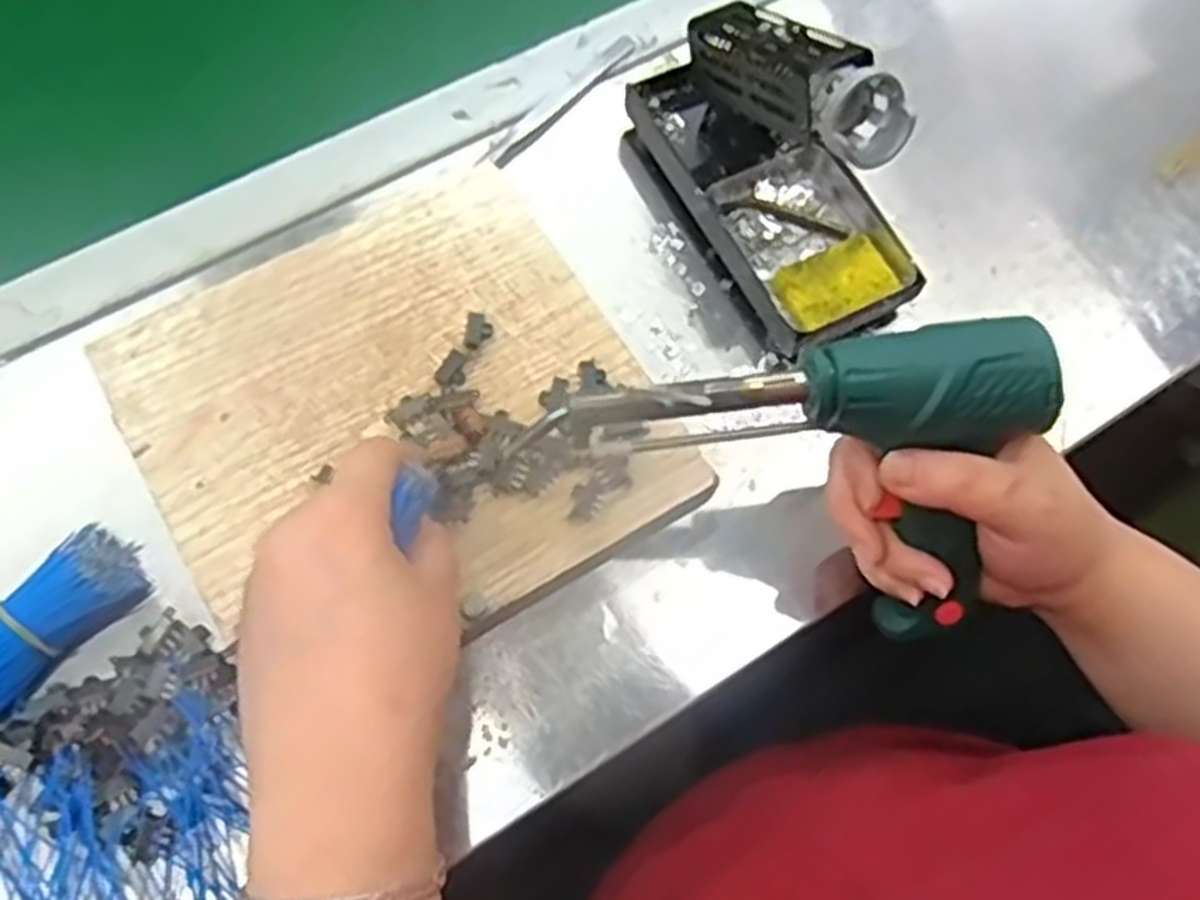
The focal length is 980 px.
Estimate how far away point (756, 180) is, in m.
0.411
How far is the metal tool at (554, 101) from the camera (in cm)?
51.8
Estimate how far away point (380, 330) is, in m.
0.425
